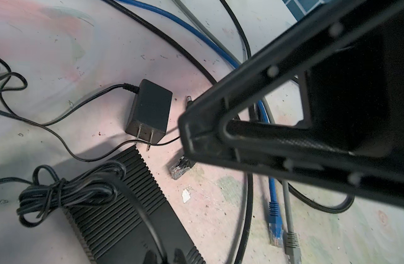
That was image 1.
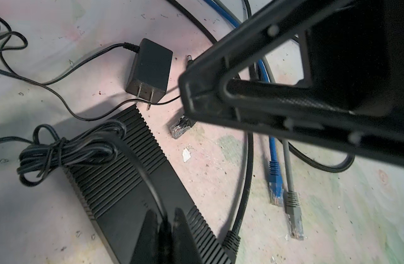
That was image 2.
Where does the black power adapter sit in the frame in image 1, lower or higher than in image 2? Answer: Lower.
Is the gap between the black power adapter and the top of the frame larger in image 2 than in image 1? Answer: No.
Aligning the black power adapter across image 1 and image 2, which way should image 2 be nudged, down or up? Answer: Down.
